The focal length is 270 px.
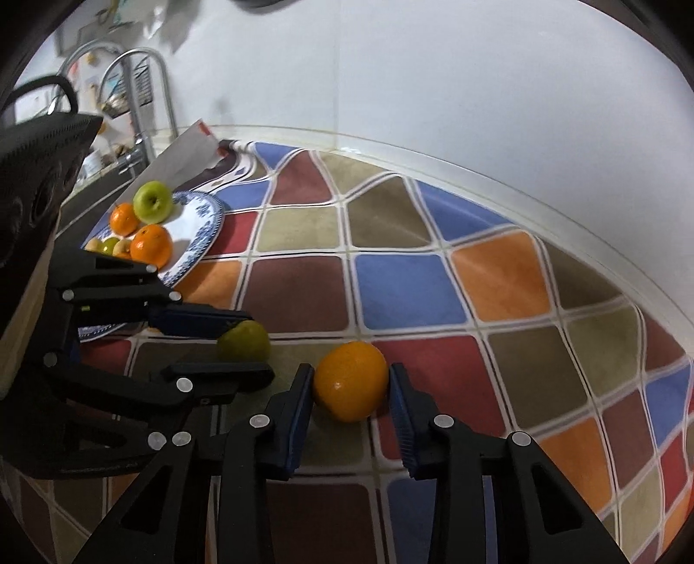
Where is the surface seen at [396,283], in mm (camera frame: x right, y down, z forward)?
(31, -10, 182)

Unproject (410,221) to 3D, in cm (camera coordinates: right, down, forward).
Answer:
(4.9, -6.3, 20.9)

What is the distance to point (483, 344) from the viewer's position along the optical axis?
149 millimetres

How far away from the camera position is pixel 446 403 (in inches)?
4.96

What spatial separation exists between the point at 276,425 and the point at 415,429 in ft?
0.144

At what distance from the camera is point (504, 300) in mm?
171

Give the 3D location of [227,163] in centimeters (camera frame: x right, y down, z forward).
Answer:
(-18.2, -20.0, 32.9)

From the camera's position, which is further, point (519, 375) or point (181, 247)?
point (181, 247)

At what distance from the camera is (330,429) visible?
0.384 feet

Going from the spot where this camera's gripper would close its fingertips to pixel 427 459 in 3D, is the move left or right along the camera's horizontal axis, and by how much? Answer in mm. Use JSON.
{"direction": "right", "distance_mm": 21}

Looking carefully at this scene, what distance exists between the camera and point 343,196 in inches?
9.56

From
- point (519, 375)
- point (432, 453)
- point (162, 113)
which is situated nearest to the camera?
point (432, 453)

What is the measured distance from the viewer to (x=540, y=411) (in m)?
0.118

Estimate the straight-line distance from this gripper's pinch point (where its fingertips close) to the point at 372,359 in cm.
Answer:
2.6

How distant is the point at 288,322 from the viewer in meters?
0.158

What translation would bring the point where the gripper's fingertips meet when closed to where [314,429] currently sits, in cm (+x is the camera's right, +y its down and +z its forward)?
(-1.8, 2.6, -1.3)

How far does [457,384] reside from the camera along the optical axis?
13.3 cm

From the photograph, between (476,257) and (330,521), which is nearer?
(330,521)

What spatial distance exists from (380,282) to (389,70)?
0.184 m

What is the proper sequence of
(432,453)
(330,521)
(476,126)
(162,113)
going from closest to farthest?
(432,453) < (330,521) < (476,126) < (162,113)

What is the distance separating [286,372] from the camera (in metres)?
0.136

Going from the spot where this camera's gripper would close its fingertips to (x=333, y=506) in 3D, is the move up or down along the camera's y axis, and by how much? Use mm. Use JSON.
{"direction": "down", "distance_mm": 55}

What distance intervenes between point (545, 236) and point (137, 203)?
0.382 m

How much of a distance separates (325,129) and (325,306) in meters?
0.203

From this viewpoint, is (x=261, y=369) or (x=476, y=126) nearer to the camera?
(x=261, y=369)

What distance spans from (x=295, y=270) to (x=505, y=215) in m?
0.164

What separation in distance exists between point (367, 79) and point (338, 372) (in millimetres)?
239
